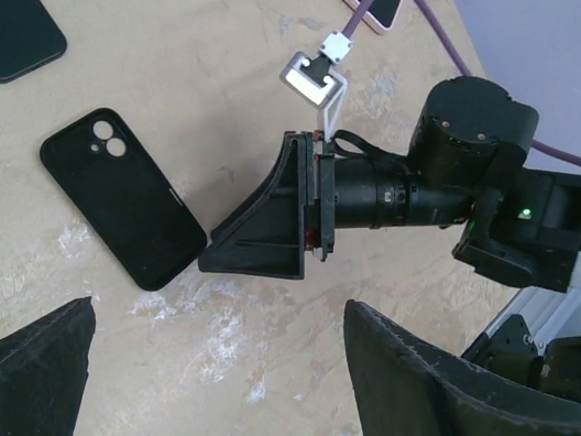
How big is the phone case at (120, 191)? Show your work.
True size ≈ 15.1 cm
Edge pixels: (71, 126), (180, 271)
Apparent size = √((180 - 71)² + (271 - 126)²) = 181 px
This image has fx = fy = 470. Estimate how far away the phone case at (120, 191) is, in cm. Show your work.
Distance = focal length · true size / apparent size = 470 · 15.1 / 181 = 39.2 cm
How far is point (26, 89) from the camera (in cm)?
37.6
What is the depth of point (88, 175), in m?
0.39
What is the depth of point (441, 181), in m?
0.33
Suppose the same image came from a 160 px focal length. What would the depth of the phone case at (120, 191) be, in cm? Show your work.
Distance = focal length · true size / apparent size = 160 · 15.1 / 181 = 13.3 cm
